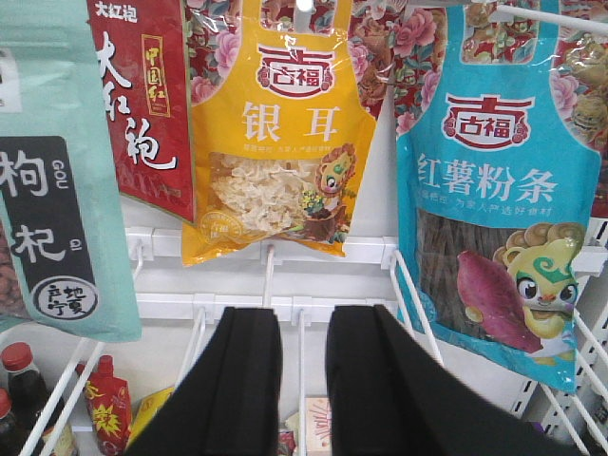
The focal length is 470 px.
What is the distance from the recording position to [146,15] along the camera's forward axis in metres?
0.368

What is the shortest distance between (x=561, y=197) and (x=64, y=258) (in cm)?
37.6

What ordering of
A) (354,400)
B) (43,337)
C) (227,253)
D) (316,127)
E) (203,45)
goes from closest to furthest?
1. (354,400)
2. (203,45)
3. (316,127)
4. (227,253)
5. (43,337)

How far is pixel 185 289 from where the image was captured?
59.4 cm

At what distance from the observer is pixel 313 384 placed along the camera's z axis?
0.694m

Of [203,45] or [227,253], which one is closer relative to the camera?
[203,45]

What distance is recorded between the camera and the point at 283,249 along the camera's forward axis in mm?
535

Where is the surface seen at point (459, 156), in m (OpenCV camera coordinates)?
(0.144, -0.053, 0.428)

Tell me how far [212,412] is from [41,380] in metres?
0.621

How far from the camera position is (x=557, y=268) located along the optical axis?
422mm

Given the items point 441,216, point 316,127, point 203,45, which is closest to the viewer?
point 203,45

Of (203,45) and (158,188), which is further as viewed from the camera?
(158,188)

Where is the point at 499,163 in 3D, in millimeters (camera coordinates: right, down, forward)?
(172, -44, 408)

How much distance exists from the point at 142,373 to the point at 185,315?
0.500 ft

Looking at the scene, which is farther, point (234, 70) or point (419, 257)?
point (419, 257)

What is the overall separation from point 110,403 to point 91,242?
19.54 inches

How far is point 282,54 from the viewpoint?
0.389 meters

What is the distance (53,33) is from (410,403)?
7.36 inches

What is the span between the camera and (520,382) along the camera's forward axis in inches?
28.66

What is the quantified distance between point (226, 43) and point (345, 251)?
0.266 metres

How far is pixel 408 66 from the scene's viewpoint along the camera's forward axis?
0.445 meters

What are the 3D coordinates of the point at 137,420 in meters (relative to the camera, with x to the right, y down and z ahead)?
(-0.228, 0.289, 0.662)

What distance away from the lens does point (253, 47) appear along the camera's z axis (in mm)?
381
